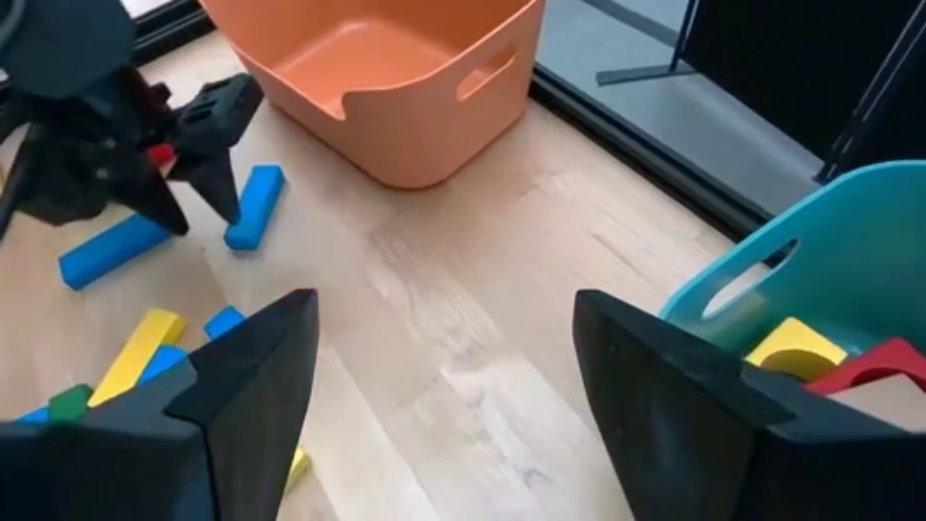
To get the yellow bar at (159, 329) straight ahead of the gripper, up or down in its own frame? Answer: down
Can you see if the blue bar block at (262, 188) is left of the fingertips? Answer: yes
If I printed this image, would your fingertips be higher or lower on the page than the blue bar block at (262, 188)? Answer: lower
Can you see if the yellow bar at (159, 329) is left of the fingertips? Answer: yes
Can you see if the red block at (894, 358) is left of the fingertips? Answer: no
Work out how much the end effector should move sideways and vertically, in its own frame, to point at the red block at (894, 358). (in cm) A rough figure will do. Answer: right: 23 and down: 11
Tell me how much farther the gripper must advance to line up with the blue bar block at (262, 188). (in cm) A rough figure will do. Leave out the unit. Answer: 33
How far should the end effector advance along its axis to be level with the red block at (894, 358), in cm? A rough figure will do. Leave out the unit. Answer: 13
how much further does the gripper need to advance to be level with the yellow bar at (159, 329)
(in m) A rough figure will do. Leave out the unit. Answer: 0.23
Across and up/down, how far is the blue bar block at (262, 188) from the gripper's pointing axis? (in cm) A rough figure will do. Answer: left: 12 and down: 8
